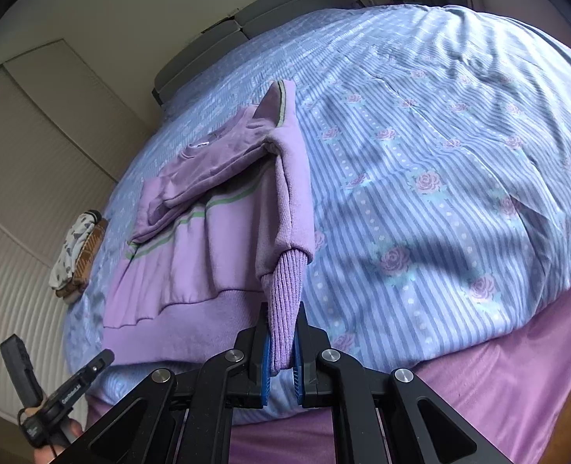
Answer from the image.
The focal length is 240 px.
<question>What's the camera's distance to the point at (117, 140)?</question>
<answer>164.3 cm</answer>
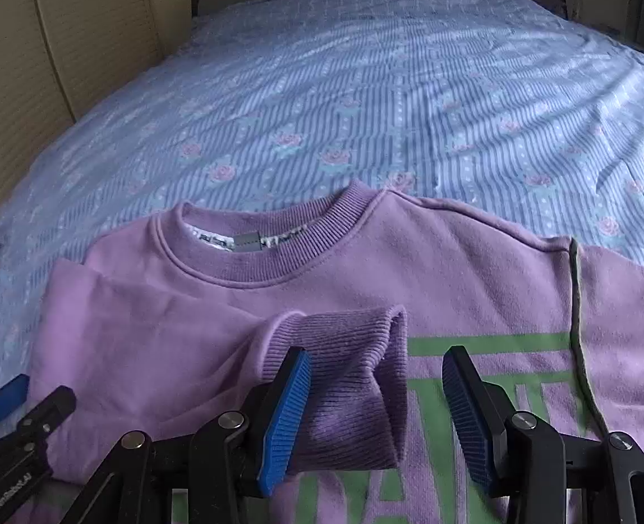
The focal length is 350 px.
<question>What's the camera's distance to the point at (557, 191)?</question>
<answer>20.3 cm</answer>
